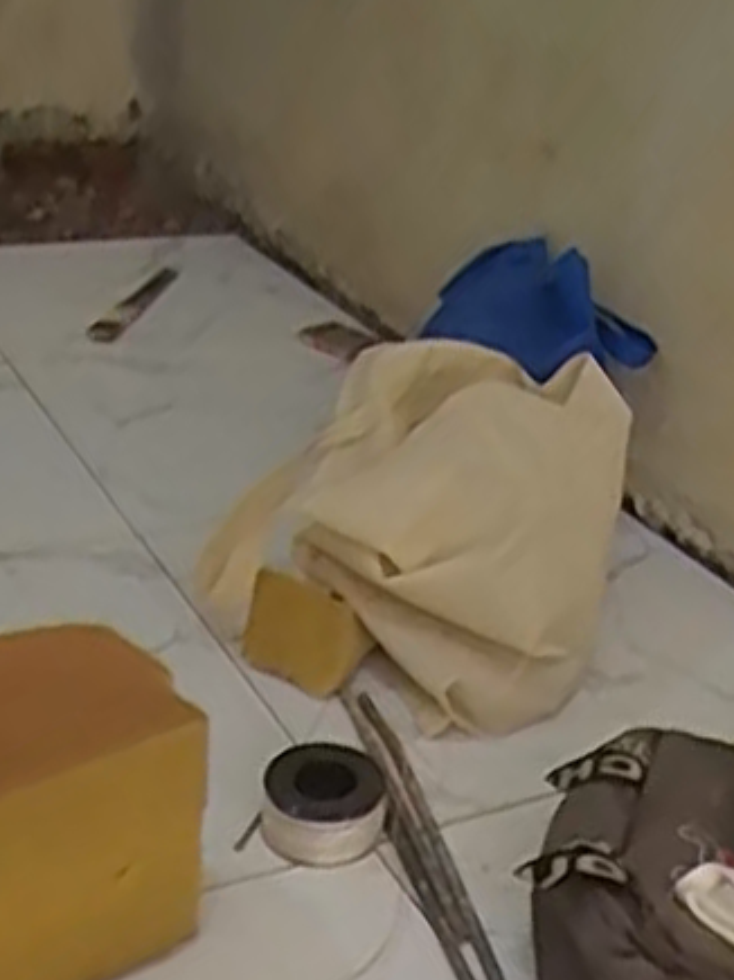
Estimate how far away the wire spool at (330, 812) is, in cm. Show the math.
Opposite edges: (261, 805), (386, 804)
Physical size ≈ 8.8 cm
Apparent size = √((386 − 261)² + (805 − 804)²) = 125 px
Focal length ≈ 1400 px
Distance from the camera = focal length × physical size / apparent size = 1400 × 8.8 / 125 = 98.6 cm
